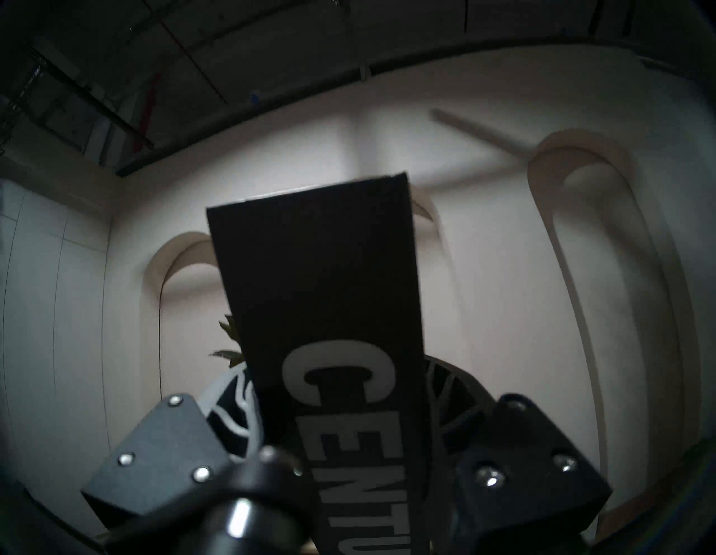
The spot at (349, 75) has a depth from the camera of 1.76 m.
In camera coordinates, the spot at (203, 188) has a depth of 1.85 m.
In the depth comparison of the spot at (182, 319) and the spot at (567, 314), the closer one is the spot at (567, 314).
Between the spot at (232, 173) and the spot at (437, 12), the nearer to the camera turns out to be the spot at (232, 173).
